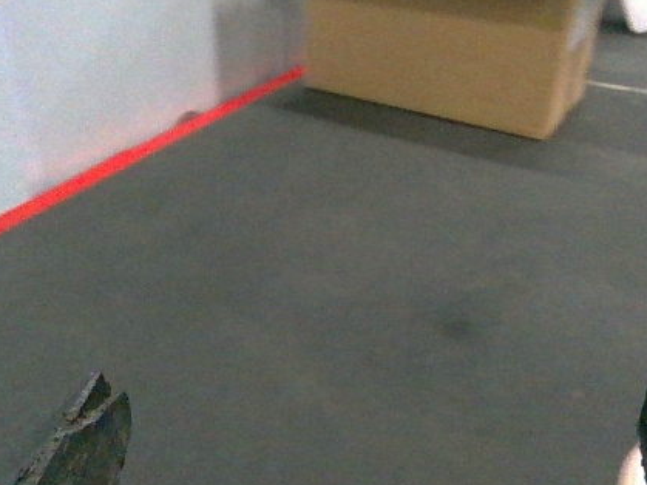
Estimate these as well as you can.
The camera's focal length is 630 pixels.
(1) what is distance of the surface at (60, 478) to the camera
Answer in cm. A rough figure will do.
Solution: ~8cm
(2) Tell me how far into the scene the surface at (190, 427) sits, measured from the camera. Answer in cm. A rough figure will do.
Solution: ~50cm
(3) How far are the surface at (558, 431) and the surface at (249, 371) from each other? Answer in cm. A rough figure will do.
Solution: ~27cm
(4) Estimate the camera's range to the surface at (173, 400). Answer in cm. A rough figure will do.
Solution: ~53cm
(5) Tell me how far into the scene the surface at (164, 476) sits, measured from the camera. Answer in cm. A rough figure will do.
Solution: ~46cm
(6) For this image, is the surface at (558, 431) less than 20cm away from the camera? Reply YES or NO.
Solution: NO
